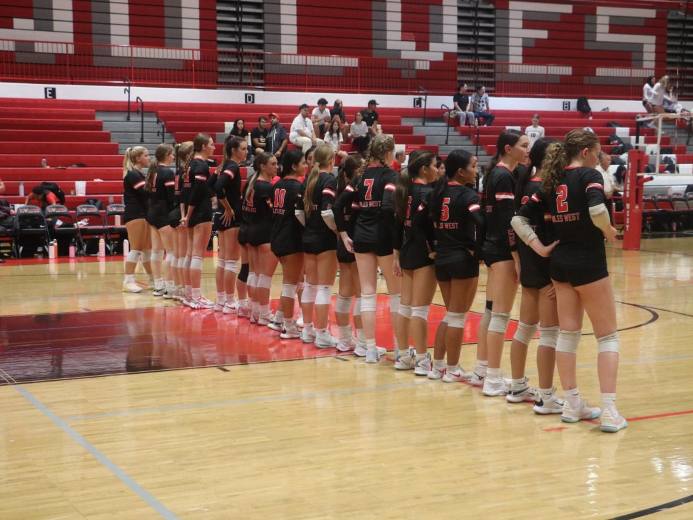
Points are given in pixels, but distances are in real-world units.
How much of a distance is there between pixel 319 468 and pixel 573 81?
988 inches

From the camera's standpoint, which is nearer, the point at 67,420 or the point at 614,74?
the point at 67,420

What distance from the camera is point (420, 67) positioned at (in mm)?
25581

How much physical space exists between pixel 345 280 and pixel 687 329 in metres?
3.68

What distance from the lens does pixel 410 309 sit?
681cm

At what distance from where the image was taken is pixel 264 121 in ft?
57.6

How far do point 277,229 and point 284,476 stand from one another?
13.1ft

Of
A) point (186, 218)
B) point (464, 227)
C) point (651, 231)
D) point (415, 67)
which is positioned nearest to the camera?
point (464, 227)

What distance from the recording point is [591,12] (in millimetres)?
27744

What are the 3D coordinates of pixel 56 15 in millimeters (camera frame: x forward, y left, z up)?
(21601, 7479, 6314)

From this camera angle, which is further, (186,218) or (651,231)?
(651,231)

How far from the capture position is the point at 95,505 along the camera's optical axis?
399cm

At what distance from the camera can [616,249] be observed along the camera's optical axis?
17.1 m

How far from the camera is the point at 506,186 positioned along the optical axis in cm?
597

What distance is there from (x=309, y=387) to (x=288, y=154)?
2743 millimetres

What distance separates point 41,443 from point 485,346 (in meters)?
3.25

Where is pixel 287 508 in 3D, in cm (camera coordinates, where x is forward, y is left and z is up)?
(395, 28, -117)

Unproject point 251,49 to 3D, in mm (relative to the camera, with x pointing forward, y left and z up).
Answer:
(24106, 2732, 6053)

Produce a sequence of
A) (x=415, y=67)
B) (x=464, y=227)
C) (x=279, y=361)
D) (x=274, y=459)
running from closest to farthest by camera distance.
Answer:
1. (x=274, y=459)
2. (x=464, y=227)
3. (x=279, y=361)
4. (x=415, y=67)

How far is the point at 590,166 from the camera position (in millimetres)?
5252

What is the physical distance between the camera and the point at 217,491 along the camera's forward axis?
13.7 ft

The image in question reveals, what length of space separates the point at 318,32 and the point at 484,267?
13.0 m
